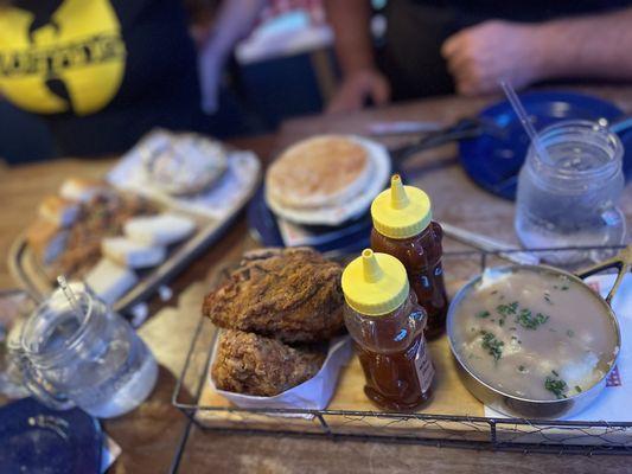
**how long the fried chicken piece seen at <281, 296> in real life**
4.4 inches

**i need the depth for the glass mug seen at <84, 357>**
29.5 inches

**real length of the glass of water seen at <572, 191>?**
5.1 inches

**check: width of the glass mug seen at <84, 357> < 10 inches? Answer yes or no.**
Yes

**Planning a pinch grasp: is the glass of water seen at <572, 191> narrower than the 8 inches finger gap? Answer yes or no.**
Yes

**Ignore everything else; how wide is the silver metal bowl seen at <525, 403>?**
6.1 inches

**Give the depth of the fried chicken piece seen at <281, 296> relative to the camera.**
26.6 inches

